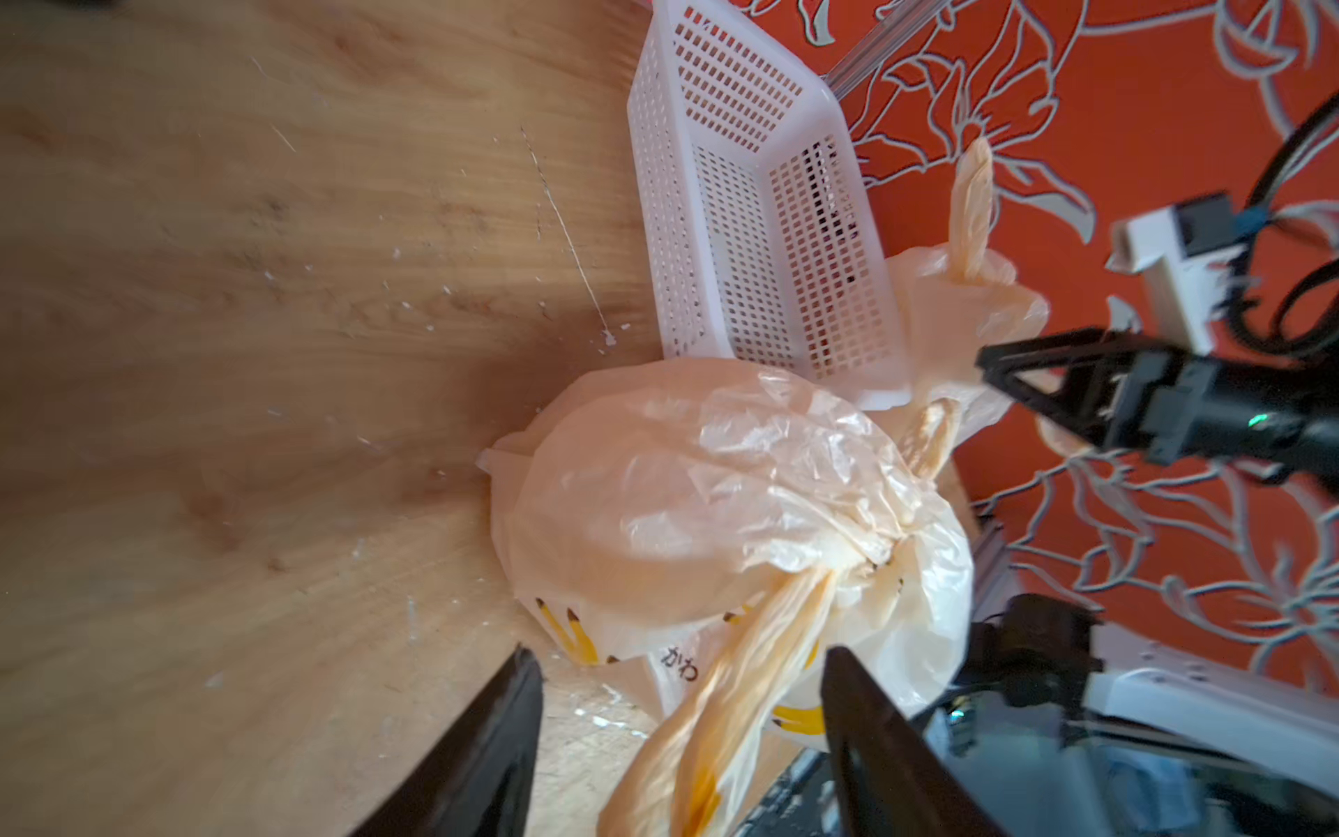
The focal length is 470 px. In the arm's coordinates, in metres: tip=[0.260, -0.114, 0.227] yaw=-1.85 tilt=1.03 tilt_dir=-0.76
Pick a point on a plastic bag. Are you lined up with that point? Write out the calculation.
Plastic bag: pixel (964, 303)
Where the gripper would land if lowered vertically: (437, 638)
Offset right in the image ≈ 0.367 m
Offset up in the image ≈ 0.255 m
Image right, in the arm's axes = (cos(yaw), sin(yaw)) = (cos(-1.85), sin(-1.85)) = (-0.276, -0.961)
Image up, in the arm's axes = (-sin(yaw), cos(yaw)) = (0.961, -0.276)
Move = offset right × image right + offset up × image up = 0.367 × (-0.276, -0.961) + 0.255 × (0.961, -0.276) = (0.144, -0.423) m
New position = tip + move = (0.260, -0.114) + (0.144, -0.423) = (0.404, -0.537) m
Length of the move = √(0.144² + (-0.423)²) = 0.447 m
Lined up (within 0.02 m)? 0.447 ≥ 0.02, so no
